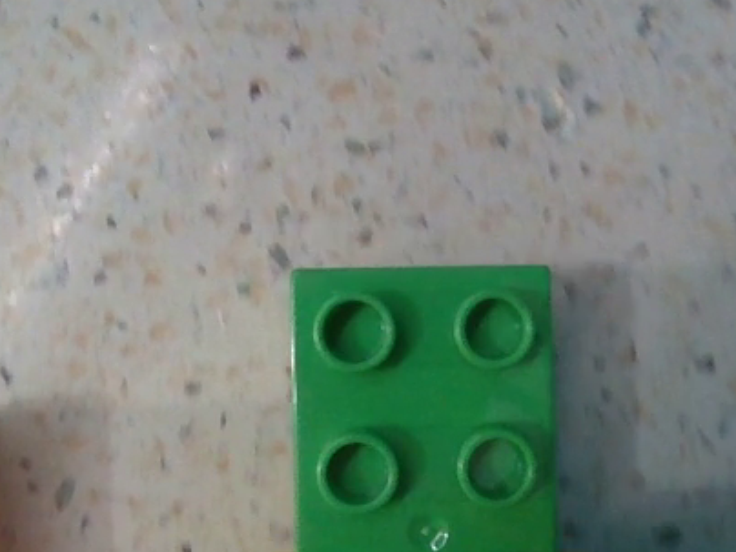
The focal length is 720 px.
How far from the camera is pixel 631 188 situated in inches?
4.34

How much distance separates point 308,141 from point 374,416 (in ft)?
0.155

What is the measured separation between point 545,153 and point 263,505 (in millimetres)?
69

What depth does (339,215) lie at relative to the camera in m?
0.110

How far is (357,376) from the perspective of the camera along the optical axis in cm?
8.4

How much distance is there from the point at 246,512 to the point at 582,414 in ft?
0.175

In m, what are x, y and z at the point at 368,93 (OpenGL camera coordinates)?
(0.000, 0.028, -0.111)

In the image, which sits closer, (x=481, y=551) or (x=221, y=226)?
(x=481, y=551)

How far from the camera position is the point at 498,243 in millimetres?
110

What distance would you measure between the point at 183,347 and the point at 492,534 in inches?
2.13

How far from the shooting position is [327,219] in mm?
110

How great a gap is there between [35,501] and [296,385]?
0.168ft

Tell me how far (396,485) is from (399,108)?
0.192 ft

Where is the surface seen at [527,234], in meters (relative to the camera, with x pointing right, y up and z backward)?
(0.025, 0.006, -0.110)

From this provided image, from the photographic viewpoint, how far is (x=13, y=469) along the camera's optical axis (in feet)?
0.351

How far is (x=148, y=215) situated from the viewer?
110 mm

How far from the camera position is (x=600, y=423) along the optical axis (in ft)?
0.353

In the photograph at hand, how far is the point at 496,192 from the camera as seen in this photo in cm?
11.0

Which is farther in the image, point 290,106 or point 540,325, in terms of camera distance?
point 290,106

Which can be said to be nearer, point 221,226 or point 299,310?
point 299,310

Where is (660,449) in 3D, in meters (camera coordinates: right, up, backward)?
(0.046, -0.027, -0.107)
